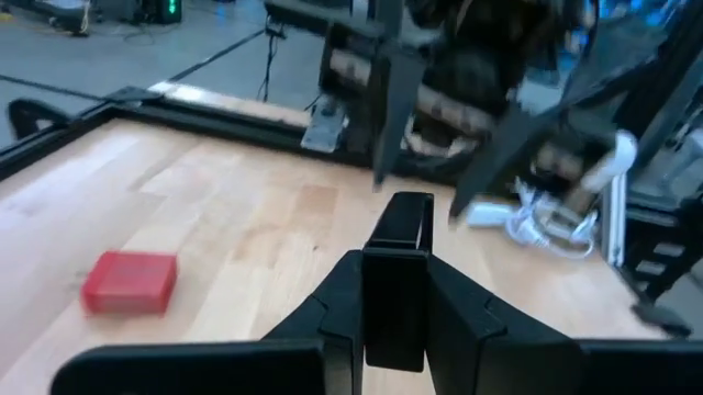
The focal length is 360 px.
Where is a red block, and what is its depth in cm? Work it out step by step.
Position in the image: (127, 285)
Edge pixels: (129, 252), (129, 313)
Size in pixels = 313 - 252 = 61 px
True size ≈ 4.8 cm
Depth = focal length × true size / size in pixels = 360 × 4.8 / 61 = 28.3 cm
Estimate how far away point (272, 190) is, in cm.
45.2
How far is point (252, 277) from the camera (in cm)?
33.1
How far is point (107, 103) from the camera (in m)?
0.510
